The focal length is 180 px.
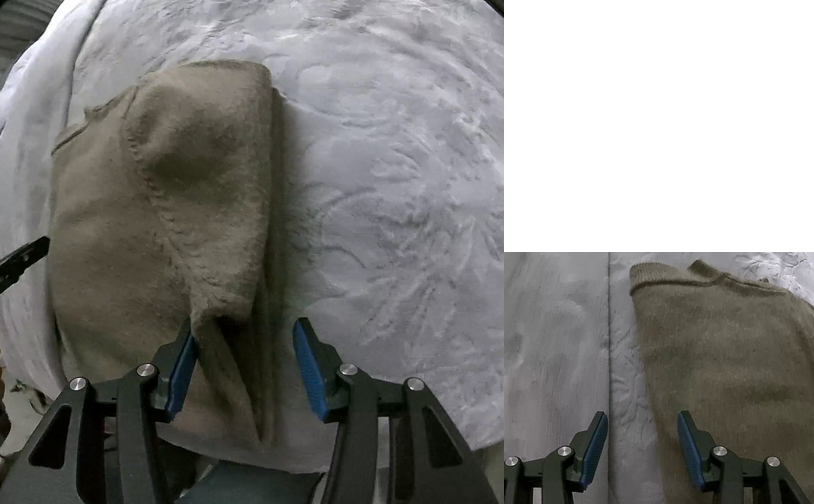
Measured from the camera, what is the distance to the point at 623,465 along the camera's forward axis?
7.39 inches

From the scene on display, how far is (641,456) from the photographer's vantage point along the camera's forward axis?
19.1cm

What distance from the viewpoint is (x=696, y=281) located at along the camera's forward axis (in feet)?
0.62

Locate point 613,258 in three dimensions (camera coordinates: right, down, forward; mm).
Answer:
(-56, -151, 195)

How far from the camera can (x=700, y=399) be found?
153 mm

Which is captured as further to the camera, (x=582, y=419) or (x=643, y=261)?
(x=643, y=261)

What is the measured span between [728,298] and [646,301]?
0.10m

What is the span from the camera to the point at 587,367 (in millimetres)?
177

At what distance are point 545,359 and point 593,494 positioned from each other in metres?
0.15

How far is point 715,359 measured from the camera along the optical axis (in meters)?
0.16

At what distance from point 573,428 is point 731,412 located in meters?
0.15

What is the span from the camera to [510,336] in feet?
0.53

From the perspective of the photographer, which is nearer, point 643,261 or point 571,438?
point 571,438

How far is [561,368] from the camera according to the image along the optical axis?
17.0 centimetres

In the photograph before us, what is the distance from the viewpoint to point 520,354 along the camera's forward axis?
0.534 feet

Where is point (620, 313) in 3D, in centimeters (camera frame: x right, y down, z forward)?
(-4.4, -7.5, 20.2)

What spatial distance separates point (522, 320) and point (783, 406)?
0.30 meters

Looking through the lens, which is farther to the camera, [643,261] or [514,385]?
[643,261]

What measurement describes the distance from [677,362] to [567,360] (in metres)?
0.11

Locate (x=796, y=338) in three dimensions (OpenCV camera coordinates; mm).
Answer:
(161, -42, 167)

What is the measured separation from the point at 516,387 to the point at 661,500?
8.26 inches
